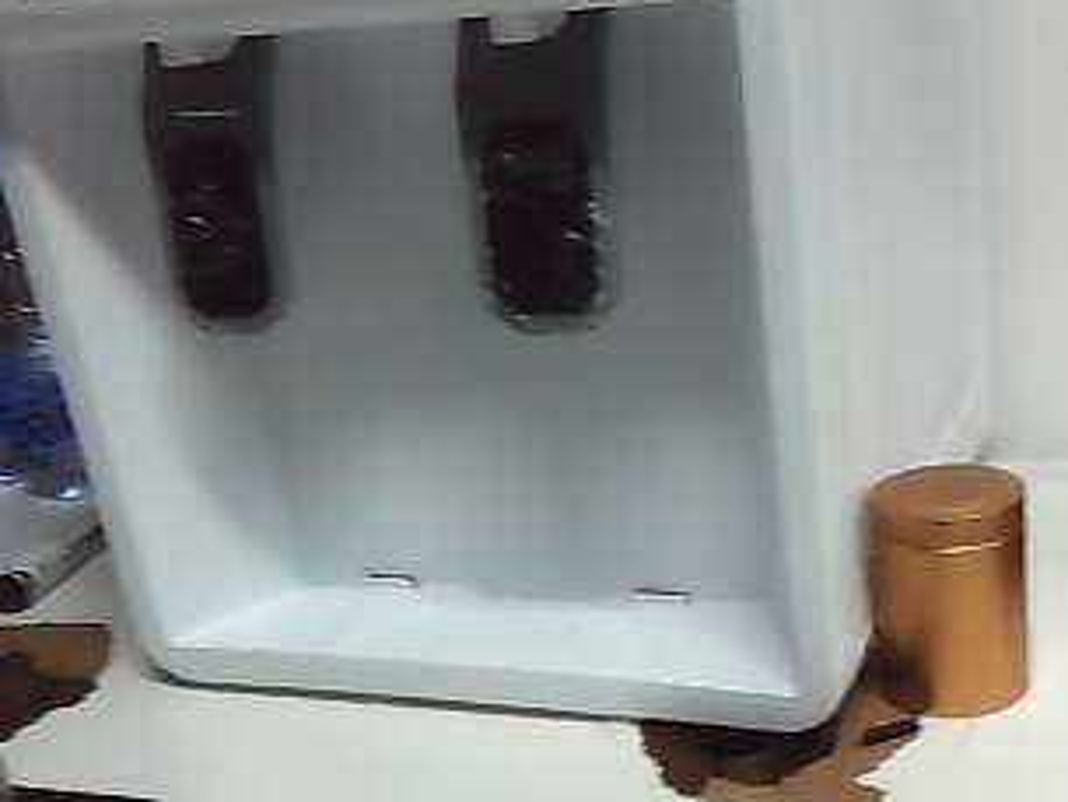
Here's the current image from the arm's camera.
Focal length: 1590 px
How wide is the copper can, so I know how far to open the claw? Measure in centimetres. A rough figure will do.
4
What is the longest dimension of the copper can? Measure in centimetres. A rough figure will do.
7
